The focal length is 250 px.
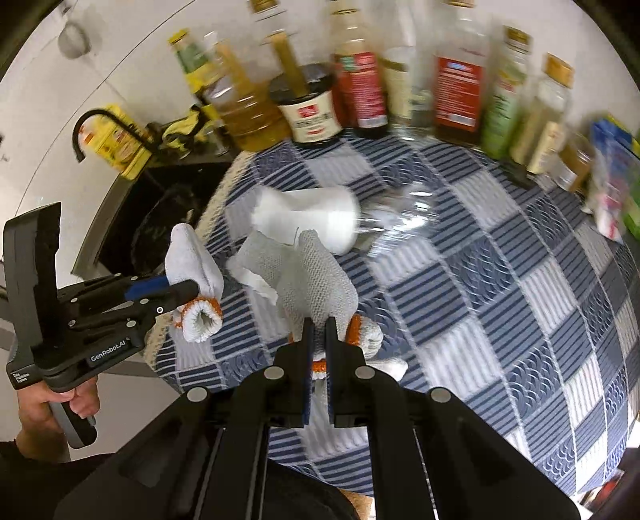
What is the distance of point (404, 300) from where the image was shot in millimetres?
246

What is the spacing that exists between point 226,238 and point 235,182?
0.107m

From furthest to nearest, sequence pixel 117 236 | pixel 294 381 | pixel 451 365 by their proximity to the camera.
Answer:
1. pixel 117 236
2. pixel 451 365
3. pixel 294 381

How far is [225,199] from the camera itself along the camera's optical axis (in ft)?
1.226

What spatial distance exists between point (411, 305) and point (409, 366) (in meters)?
0.063

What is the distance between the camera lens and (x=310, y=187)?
0.334 meters

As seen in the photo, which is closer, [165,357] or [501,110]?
[501,110]

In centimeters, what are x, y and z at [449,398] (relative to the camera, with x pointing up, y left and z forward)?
(-4.1, -4.1, 6.0)

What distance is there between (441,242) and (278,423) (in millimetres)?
257

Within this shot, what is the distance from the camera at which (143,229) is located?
54.3cm

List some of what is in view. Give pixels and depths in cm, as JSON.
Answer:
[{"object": "white paper cup", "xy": [308, 217], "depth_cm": 22.0}, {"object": "blue patterned tablecloth", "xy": [499, 280], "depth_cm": 22.0}, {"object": "silver foil wrapper", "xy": [404, 216], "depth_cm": 22.0}]

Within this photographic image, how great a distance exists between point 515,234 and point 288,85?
34.2cm

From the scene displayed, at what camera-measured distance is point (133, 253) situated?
505 mm

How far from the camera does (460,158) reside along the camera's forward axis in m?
0.286

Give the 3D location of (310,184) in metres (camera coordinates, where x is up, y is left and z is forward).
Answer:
(0.114, 0.009, 0.336)

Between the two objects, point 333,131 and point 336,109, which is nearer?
point 336,109

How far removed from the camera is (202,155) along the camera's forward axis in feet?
1.500

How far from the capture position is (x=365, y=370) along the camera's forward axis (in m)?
0.077
